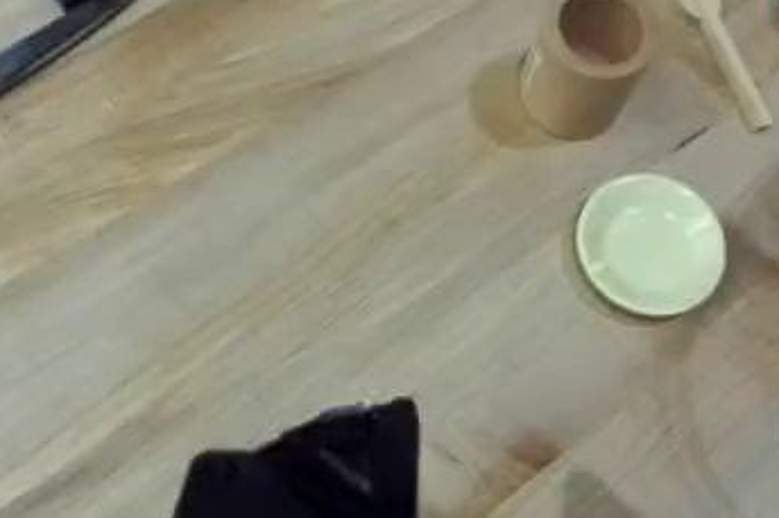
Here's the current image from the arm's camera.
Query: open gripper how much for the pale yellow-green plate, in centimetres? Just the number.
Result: 8.0
